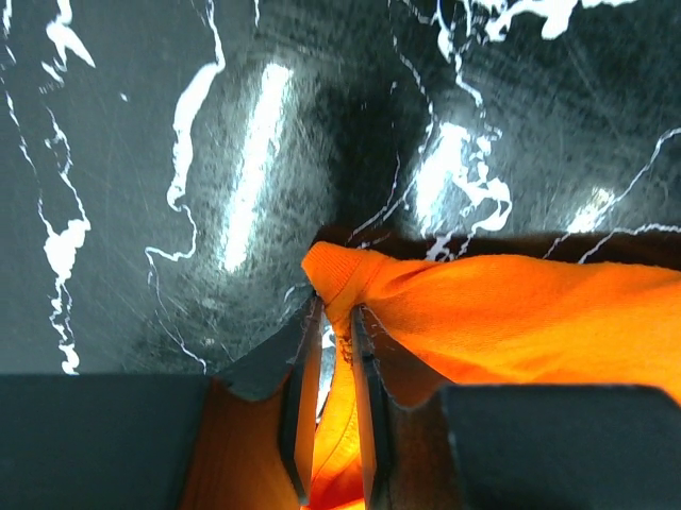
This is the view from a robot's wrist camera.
Point (x=609, y=33) and point (x=81, y=201): which of them is farther from the lens? Reply in plain English.
Answer:
That would be point (x=81, y=201).
Depth estimate for point (x=46, y=85), please. Reply in plain English.
Answer:
4.8 inches or so.
At what distance from the camera does point (x=286, y=307) appear? Reply in plain English.
Answer:
That's 6.1 inches.
Roughly how far is point (x=188, y=311) from point (x=617, y=120) in the actual scene? Reply in plain English.
Answer:
Best guess: 6.1 inches.
Which is nearer to us in this shot, point (x=617, y=120) or point (x=188, y=311)? Reply in plain English.
Answer:
Point (x=617, y=120) is closer.
